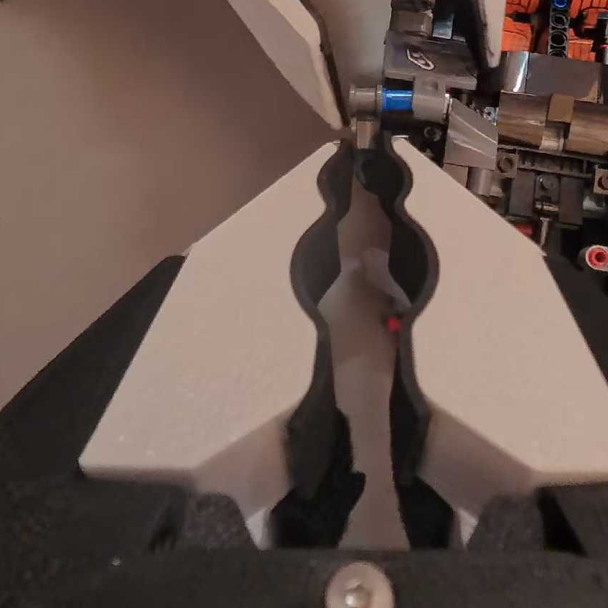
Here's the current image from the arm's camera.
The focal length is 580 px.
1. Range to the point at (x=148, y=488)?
6.9 centimeters.
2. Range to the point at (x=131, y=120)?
23.5 centimeters.
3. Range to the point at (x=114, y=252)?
22.6 centimeters.
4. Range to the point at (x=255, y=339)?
8.3 centimeters.
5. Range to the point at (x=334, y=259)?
11.9 centimeters.
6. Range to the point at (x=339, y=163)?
11.8 centimeters.
